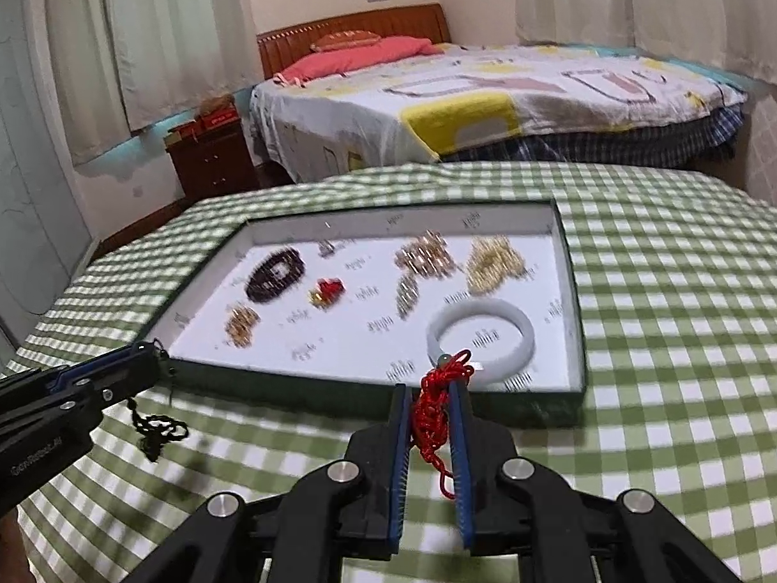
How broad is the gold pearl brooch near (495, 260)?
about 0.047 m
